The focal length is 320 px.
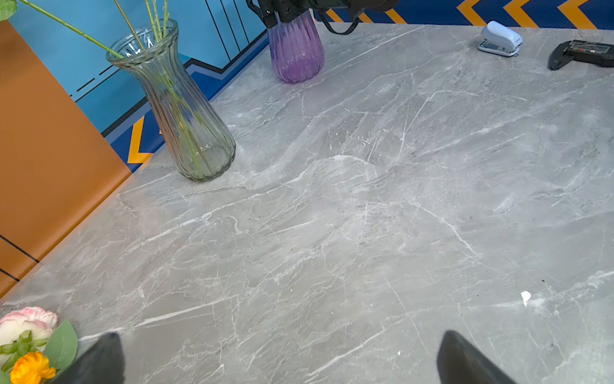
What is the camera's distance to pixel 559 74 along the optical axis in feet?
1.603

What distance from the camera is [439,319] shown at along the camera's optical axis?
0.330 metres

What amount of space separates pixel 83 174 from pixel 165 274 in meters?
0.270

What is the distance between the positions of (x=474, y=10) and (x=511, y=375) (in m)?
0.638

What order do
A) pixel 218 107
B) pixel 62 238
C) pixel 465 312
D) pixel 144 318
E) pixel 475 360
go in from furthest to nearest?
pixel 218 107 → pixel 62 238 → pixel 144 318 → pixel 465 312 → pixel 475 360

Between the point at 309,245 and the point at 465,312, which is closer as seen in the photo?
the point at 465,312

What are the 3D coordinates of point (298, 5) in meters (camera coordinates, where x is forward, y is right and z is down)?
(0.482, -0.015, -0.273)

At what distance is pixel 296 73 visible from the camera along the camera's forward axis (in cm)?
62.4

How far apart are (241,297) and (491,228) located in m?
0.290

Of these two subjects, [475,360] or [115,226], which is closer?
[475,360]

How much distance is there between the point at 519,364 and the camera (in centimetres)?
29.7

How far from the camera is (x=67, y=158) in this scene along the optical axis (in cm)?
51.4

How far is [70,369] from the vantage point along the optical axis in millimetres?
73

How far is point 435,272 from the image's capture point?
1.173 ft

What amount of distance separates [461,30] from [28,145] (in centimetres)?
77.4

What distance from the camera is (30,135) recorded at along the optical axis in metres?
0.462

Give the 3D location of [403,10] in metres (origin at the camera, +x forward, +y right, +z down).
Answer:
(0.735, 0.221, -0.393)

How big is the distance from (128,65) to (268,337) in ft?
1.126

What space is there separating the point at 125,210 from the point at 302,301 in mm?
346

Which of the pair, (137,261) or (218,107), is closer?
(137,261)

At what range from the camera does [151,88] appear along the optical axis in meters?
0.414

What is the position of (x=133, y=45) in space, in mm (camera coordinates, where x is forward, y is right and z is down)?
(412, -237, -188)

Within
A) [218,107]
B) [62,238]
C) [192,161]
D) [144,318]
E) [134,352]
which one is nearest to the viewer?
[134,352]
